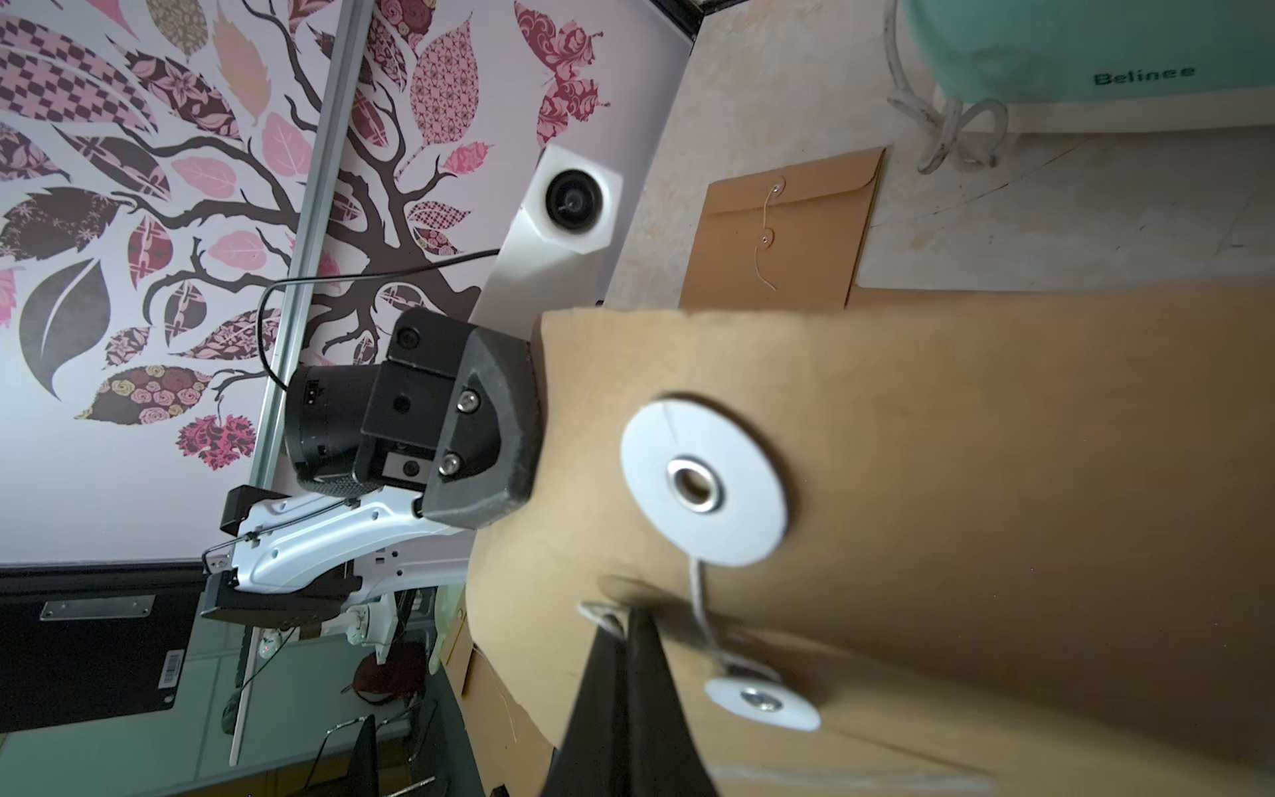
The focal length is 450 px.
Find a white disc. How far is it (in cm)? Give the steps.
Location: (701, 477)
Opposite edges: (635, 415), (772, 551)
Size in the image = sqrt((772 - 635)^2 + (551 - 415)^2) = 193 px
Real size ≈ 2.7 cm
Distance = focal length * real size / size in the image = 450 * 2.7 / 193 = 6.3 cm
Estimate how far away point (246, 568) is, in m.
0.317
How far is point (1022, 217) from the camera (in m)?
0.349
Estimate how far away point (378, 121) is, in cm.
60.5
